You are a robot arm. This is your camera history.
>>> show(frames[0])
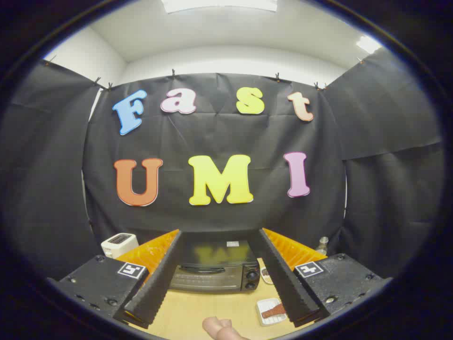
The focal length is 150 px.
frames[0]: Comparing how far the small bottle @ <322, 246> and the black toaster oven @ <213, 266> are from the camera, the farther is the small bottle.
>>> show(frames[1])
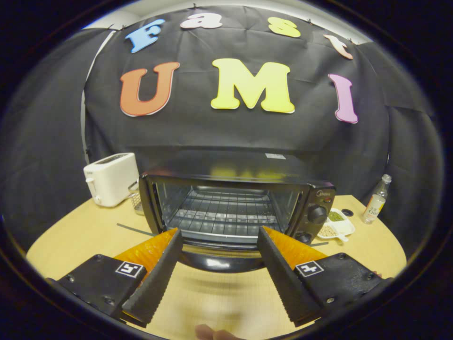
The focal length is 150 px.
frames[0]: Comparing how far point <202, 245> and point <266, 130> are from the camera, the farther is point <266, 130>.
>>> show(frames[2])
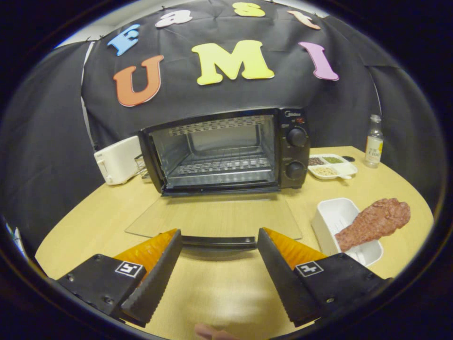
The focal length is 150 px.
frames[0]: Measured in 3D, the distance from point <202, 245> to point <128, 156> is 72.1 centimetres.
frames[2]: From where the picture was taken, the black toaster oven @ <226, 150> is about 52.2 centimetres away.
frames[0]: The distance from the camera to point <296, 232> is 82.2 centimetres.
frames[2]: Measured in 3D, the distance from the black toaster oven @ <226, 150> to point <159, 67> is 63.9 centimetres.
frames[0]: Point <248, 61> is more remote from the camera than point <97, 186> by 23.3 centimetres.
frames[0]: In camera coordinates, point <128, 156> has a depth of 77.5 centimetres.
